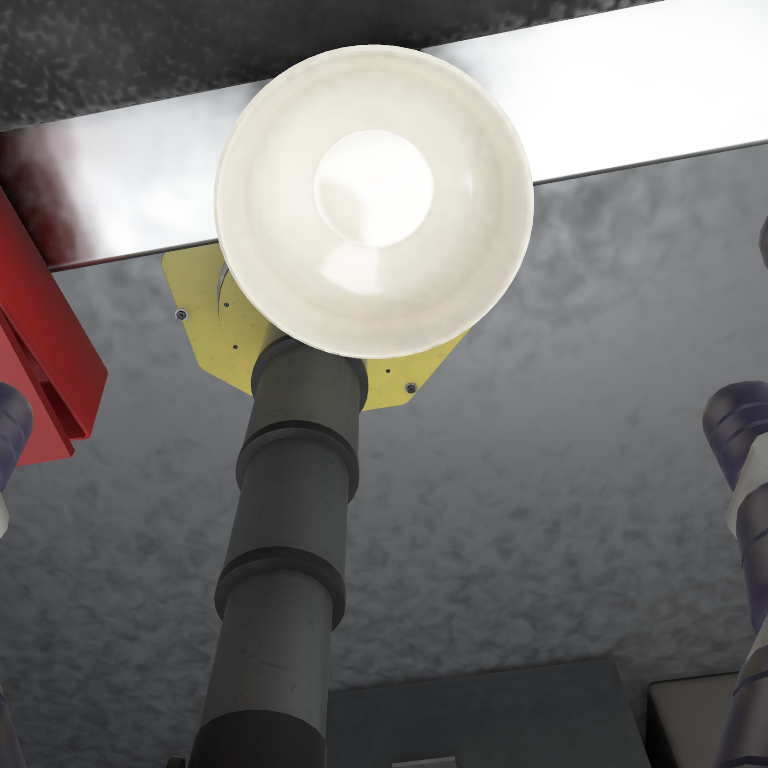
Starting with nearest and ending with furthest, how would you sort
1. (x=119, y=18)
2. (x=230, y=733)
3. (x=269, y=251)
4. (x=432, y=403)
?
(x=119, y=18), (x=269, y=251), (x=230, y=733), (x=432, y=403)

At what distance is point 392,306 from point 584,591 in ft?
5.401

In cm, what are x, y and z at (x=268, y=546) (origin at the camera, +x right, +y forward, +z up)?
(-11.1, 66.7, -15.6)

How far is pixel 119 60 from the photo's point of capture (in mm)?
318

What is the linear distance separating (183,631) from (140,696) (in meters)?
0.331

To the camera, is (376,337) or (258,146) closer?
(258,146)

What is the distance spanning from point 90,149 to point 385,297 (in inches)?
6.78

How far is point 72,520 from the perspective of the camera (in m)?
1.664

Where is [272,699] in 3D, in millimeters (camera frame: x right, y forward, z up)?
(-87, 544, -248)

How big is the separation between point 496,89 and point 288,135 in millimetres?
107

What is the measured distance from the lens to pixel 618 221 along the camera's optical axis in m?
1.296

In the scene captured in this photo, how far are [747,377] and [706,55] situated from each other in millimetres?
1308

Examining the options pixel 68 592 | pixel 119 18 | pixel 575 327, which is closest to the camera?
pixel 119 18

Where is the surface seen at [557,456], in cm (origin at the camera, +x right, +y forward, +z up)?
(39.8, 158.8, -16.6)

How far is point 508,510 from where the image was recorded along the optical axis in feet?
5.489

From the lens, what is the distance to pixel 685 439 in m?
1.569

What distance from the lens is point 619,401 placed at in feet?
4.957

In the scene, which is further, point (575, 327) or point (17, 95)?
point (575, 327)

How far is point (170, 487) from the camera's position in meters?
1.616

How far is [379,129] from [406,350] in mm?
113

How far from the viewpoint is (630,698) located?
6.825ft

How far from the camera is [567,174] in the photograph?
1.219 ft

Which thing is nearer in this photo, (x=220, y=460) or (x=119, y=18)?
(x=119, y=18)
